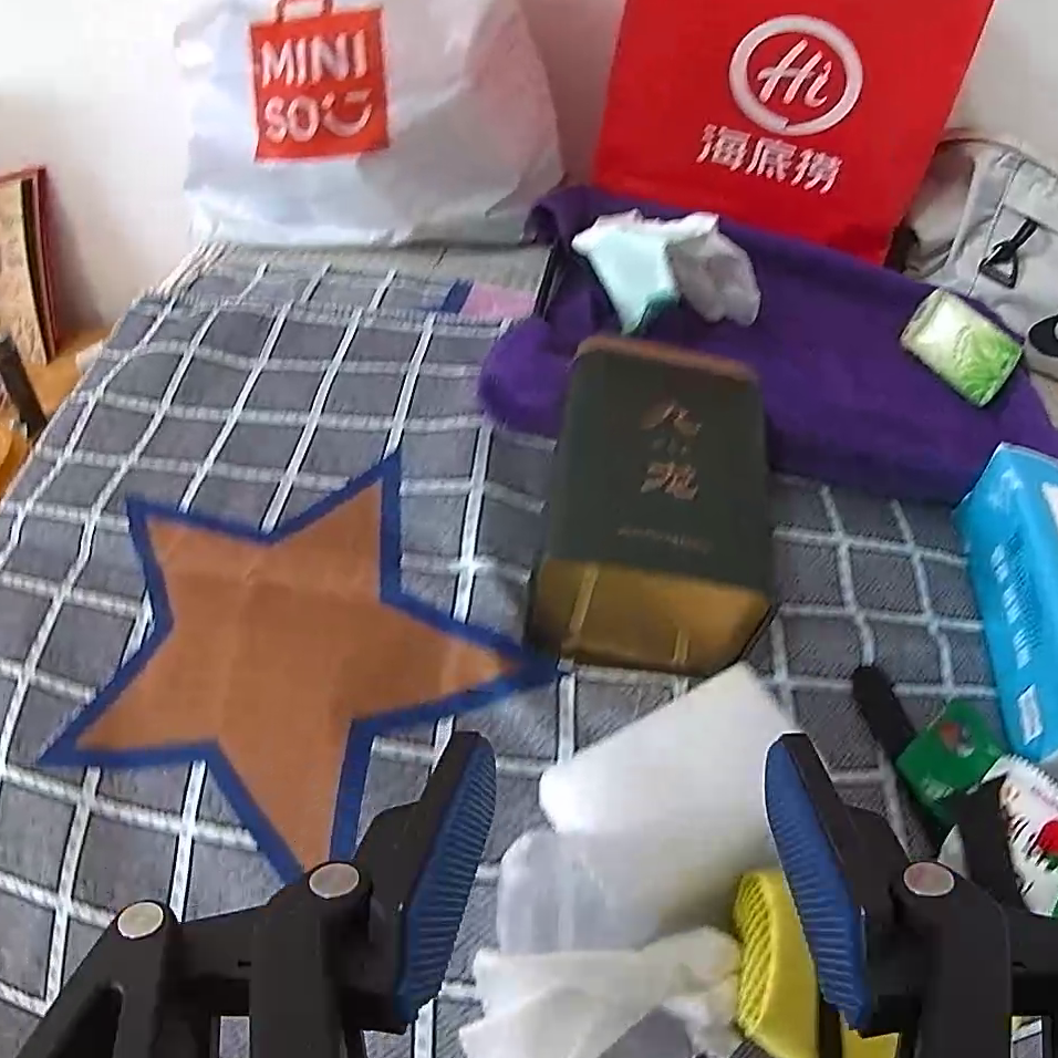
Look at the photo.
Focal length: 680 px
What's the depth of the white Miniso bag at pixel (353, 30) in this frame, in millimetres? Somewhere near 236 mm.
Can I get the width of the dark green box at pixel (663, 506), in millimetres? About 76 mm, judging by the image.
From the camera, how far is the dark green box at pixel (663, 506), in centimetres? Somewhere near 22.0 cm.
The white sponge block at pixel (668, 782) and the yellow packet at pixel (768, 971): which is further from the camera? My answer is the white sponge block.
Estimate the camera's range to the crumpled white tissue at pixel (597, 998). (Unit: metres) 0.153 m.
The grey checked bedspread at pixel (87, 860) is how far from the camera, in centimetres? The depth is 15.9 cm.
